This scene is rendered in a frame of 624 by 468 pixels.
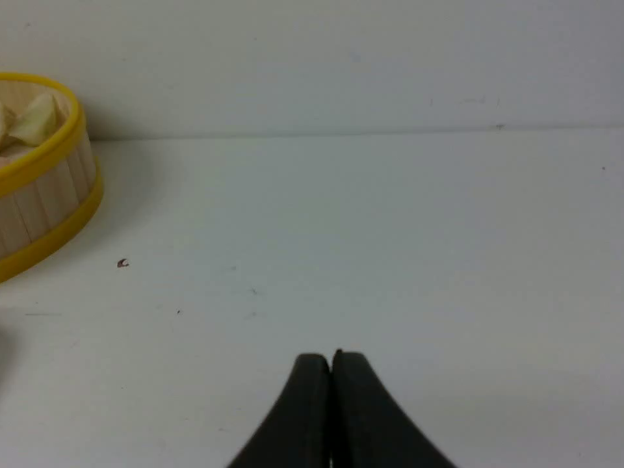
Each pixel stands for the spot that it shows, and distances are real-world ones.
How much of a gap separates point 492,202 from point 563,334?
14.9 centimetres

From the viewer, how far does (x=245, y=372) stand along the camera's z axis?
32.3 centimetres

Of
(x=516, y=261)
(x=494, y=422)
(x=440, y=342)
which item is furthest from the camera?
(x=516, y=261)

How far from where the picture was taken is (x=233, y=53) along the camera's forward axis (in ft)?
1.75

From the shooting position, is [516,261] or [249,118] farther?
[249,118]

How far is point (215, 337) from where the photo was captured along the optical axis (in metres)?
0.35

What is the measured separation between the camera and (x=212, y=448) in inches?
11.14

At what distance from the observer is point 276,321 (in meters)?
0.36

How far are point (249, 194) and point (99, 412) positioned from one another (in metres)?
0.23

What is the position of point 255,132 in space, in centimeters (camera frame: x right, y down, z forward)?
(-5.5, -10.0, 57.9)

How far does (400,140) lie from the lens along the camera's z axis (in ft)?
1.85

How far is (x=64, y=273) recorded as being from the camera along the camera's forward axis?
406 millimetres

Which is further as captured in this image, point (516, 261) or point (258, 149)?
point (258, 149)

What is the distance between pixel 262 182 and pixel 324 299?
163mm

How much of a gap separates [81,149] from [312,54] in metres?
0.21

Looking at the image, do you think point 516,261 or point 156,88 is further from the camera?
point 156,88

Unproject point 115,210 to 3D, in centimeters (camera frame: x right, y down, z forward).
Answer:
(-15.8, -1.9, 47.5)

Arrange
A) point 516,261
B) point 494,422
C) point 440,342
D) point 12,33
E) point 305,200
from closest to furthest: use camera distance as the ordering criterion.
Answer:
point 494,422, point 440,342, point 516,261, point 305,200, point 12,33

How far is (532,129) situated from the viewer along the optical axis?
572 millimetres

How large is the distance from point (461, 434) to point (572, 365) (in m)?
0.08

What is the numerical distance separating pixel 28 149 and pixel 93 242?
0.385 feet

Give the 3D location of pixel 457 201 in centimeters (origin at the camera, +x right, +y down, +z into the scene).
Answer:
(11.5, -2.5, 46.8)

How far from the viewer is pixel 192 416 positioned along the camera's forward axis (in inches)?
11.80
